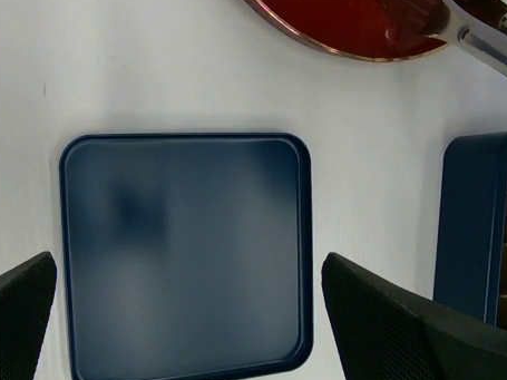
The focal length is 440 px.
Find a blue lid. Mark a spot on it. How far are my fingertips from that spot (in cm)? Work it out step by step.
Where the fingertips would meet: at (188, 263), depth ≈ 14.9 cm
Blue lid: at (175, 162), depth ≈ 31.6 cm
Ahead = object depth - fingertip depth = 31.6 - 14.9 = 16.7 cm
Right of the fingertips ≈ -1.3 cm
Down from the fingertips ≈ -5.2 cm
Distance = √(ahead² + right² + down²) = √(16.7² + (-1.3)² + (-5.2)²) = 17.5 cm
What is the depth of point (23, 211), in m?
0.292
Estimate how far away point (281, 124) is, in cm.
33.8
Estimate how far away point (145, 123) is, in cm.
31.0
